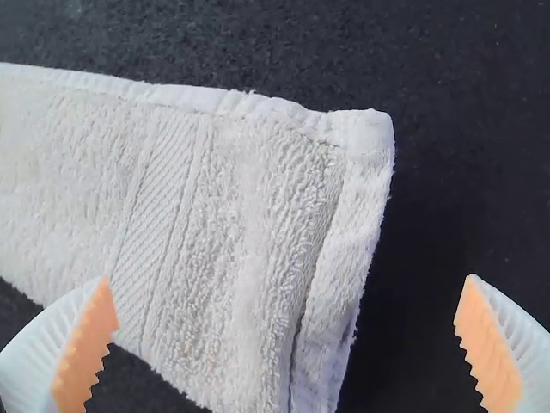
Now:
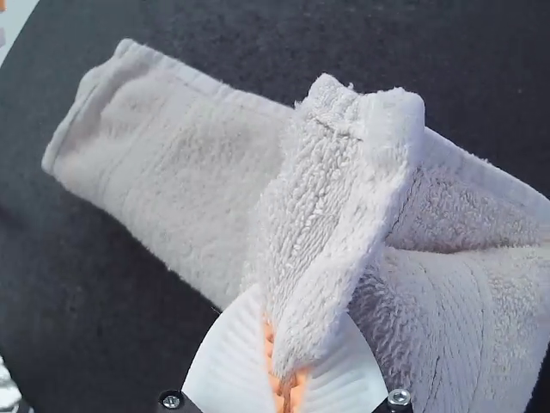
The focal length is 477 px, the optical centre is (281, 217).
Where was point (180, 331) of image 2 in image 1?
out of view
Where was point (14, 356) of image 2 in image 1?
out of view
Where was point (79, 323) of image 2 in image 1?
out of view
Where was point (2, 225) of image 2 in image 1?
out of view
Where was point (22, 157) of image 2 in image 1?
out of view
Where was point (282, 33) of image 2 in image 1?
out of view
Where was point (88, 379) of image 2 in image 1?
out of view
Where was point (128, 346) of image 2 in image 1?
out of view
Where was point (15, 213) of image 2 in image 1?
out of view
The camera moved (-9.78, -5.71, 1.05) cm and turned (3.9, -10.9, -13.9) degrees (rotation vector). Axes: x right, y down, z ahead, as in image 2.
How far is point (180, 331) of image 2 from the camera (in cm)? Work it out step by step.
Same point in image 1: out of view, so can't triangulate
Depth ≈ 24.6 cm
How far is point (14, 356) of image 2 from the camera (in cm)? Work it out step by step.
Same point in image 1: out of view, so can't triangulate
Depth ≈ 31.8 cm
